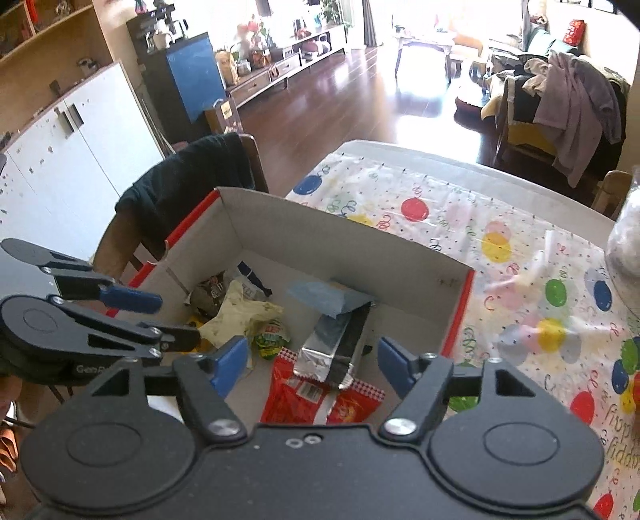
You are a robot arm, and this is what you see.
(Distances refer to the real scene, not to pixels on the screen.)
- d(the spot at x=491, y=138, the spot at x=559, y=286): 2.03 meters
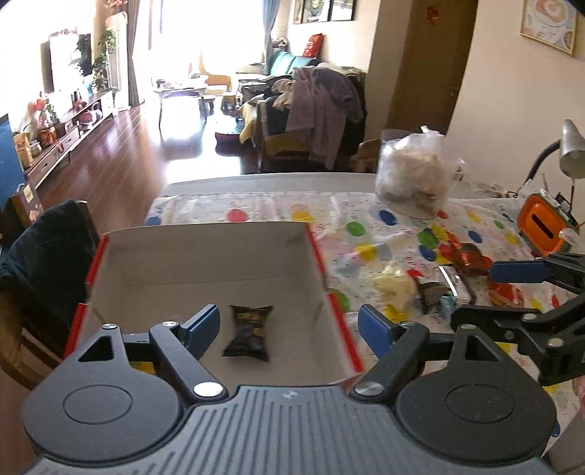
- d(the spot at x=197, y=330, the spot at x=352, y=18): 2.76 meters
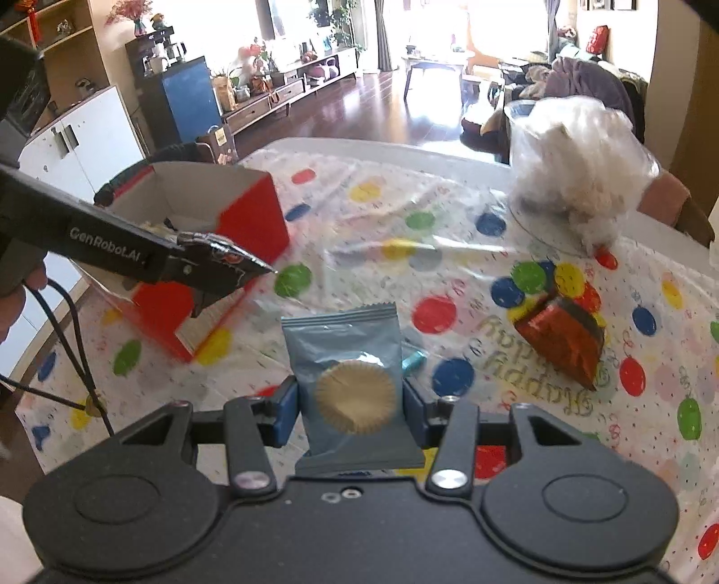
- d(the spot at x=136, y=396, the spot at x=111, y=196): 0.55 meters
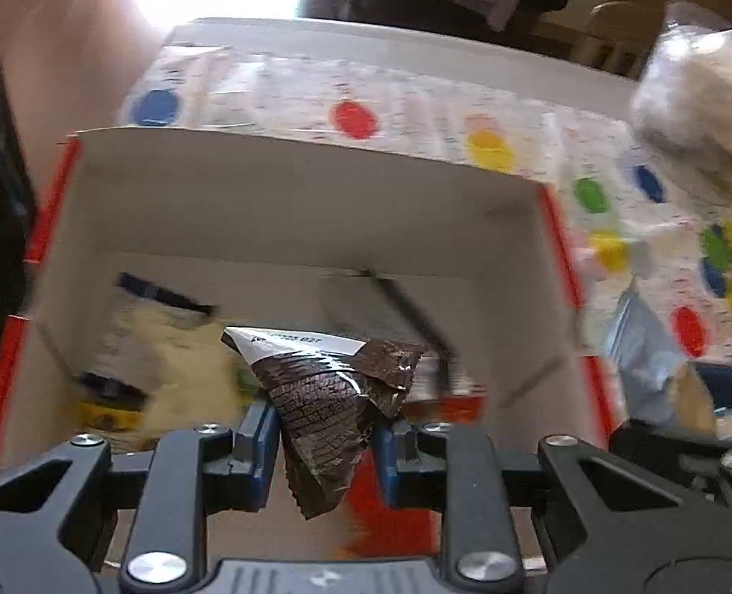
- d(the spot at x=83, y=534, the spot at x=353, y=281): 0.32 meters
